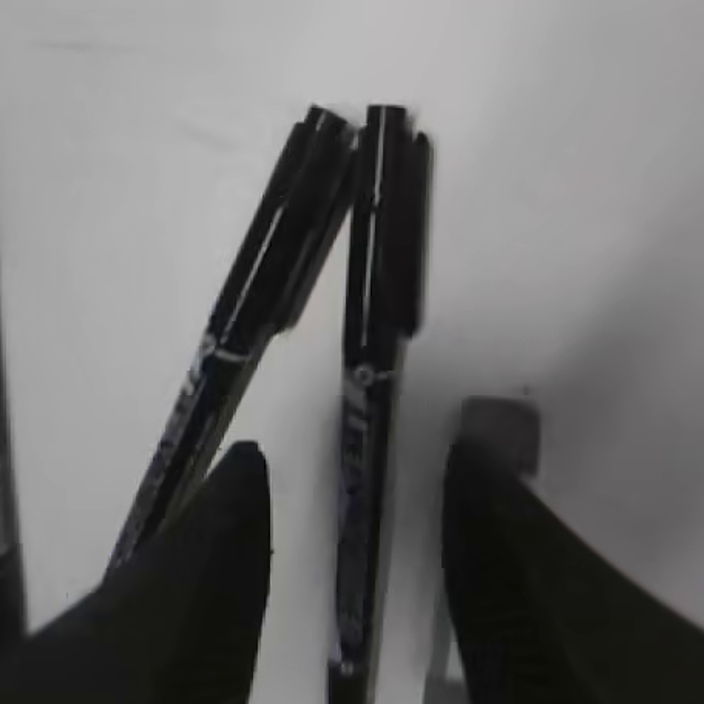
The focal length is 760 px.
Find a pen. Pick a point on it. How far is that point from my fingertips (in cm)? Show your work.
Where the fingertips would meet: pixel (358, 501), depth ≈ 12.1 cm
Pen: pixel (298, 216), depth ≈ 13.6 cm
Ahead = object depth - fingertip depth = 13.6 - 12.1 = 1.5 cm
Right of the fingertips ≈ -1.1 cm
Down from the fingertips ≈ -4.8 cm
Straight-line distance = sqrt(ahead^2 + right^2 + down^2) = sqrt(1.5^2 + (-1.1)^2 + (-4.8)^2) = 5.1 cm
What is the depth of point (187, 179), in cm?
14.6
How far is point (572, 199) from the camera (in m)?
0.137
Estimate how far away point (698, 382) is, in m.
0.139
